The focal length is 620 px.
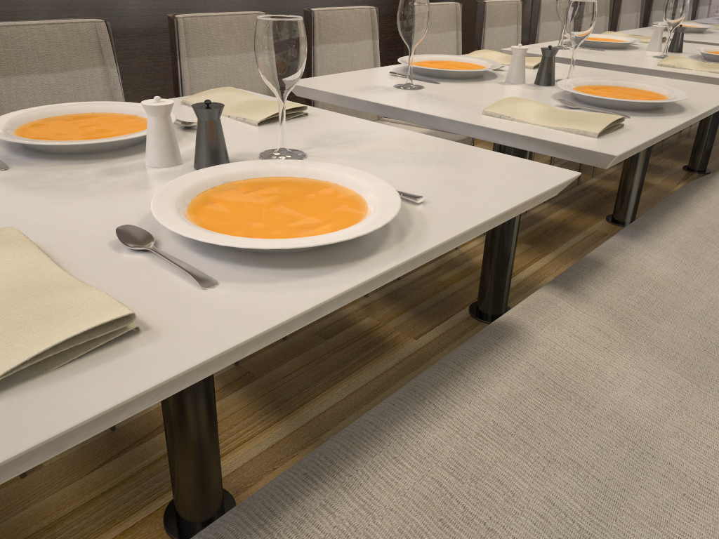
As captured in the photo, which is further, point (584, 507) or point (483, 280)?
point (483, 280)

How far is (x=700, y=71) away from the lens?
6.97ft

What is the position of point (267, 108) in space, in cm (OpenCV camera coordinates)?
(-19, -29, 132)

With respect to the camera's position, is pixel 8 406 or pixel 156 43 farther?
pixel 156 43

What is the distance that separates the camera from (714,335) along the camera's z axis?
116cm

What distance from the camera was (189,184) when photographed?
33.5 inches

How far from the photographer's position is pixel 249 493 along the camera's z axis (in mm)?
1369

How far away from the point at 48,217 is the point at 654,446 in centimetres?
90

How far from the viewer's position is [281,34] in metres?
0.96

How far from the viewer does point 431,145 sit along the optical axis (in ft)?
3.86

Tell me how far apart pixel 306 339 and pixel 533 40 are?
2400 millimetres

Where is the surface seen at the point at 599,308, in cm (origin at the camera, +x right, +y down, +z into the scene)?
(45, 12, 115)

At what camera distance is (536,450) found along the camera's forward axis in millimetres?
843

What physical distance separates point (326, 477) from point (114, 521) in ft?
2.56

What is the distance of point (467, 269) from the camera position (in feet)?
7.87

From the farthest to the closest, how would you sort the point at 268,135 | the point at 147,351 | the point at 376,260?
1. the point at 268,135
2. the point at 376,260
3. the point at 147,351

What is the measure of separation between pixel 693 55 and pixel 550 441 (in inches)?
88.8

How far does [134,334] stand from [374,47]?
2.14 metres

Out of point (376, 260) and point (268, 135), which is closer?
point (376, 260)

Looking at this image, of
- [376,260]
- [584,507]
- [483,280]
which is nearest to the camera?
[376,260]

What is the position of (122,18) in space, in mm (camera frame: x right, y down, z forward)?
(-1061, -1007, 2785)

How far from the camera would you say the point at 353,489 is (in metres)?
0.73

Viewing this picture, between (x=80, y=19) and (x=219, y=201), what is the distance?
1149 millimetres
